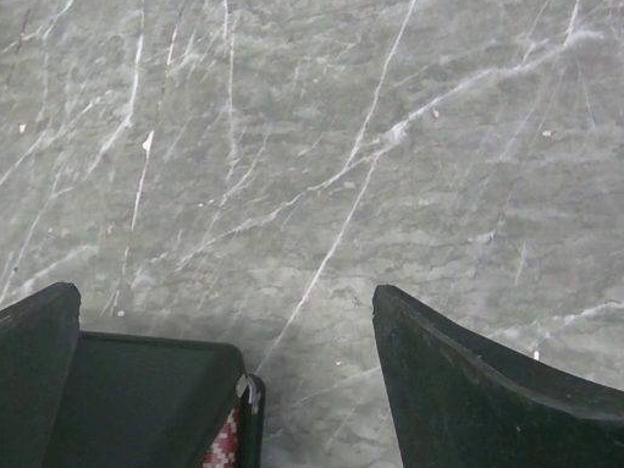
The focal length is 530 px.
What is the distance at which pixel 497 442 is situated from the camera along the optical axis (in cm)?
8.0

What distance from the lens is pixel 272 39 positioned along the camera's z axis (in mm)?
477

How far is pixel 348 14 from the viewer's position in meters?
0.459

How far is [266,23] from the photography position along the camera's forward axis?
483 millimetres

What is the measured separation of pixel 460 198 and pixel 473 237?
30mm

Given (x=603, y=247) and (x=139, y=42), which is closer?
(x=603, y=247)

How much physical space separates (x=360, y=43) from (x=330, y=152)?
0.319 feet

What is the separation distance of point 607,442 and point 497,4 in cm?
42.9

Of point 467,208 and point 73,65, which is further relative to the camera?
point 73,65

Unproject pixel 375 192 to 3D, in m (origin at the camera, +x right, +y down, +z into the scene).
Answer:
(0.047, -0.032, 0.417)

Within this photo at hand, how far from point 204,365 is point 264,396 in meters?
0.078

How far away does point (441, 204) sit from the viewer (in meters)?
0.400

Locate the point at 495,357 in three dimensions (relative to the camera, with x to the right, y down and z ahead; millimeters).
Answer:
(31, 21, 97)

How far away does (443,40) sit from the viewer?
42.8 centimetres

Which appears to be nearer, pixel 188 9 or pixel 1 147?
pixel 188 9

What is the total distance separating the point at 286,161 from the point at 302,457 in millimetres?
230

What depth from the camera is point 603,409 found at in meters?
0.066

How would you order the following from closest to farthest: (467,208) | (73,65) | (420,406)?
(420,406) < (467,208) < (73,65)

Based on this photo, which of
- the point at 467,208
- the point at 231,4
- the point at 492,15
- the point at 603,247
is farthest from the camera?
the point at 231,4

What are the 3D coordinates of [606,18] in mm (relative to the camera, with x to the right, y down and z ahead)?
(204, -151, 396)

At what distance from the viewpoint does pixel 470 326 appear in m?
0.377

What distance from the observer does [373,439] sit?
0.378 metres

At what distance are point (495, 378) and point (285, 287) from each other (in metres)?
0.340
